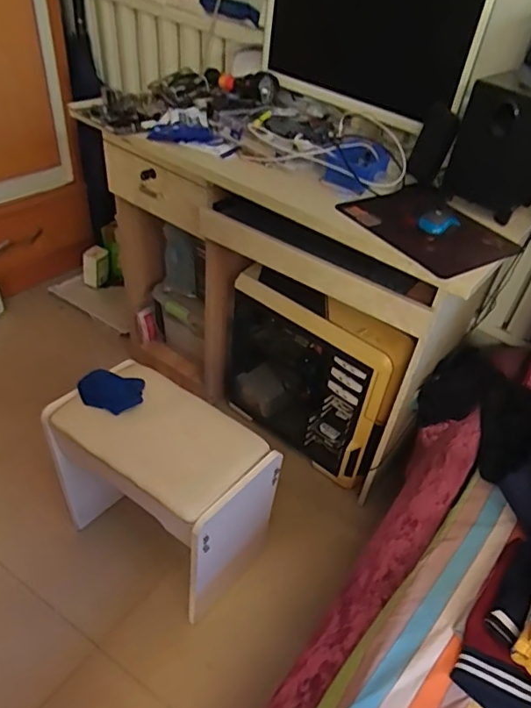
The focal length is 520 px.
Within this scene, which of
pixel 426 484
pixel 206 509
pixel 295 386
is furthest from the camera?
pixel 295 386

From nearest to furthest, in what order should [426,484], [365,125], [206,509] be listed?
1. [206,509]
2. [426,484]
3. [365,125]

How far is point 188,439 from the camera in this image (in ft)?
3.13

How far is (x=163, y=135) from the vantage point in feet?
3.74

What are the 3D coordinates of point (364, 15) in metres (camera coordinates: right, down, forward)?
(0.228, -0.754, 1.240)

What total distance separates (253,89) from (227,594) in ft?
3.74

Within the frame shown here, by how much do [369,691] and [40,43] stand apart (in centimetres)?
211.7

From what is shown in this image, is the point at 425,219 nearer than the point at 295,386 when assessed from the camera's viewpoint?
Yes

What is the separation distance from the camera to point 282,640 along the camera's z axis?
99.7cm

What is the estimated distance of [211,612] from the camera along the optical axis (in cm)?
105.8

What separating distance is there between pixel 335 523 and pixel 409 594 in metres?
0.45

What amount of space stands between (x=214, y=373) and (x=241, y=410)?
131mm

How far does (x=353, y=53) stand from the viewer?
132.9cm

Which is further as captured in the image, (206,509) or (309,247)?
(309,247)

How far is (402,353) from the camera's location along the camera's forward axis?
3.632ft

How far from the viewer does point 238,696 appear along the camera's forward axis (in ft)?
3.05

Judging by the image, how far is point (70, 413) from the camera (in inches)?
38.19

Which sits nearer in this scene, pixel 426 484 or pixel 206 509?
pixel 206 509

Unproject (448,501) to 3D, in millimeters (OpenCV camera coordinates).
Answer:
(346, 279, 930)

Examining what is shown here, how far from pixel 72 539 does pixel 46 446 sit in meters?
0.34

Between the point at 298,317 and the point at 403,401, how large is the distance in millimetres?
311

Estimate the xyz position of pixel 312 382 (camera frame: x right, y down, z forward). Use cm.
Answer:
(13.1, 8.4, 142.7)

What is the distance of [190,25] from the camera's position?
62.93 inches
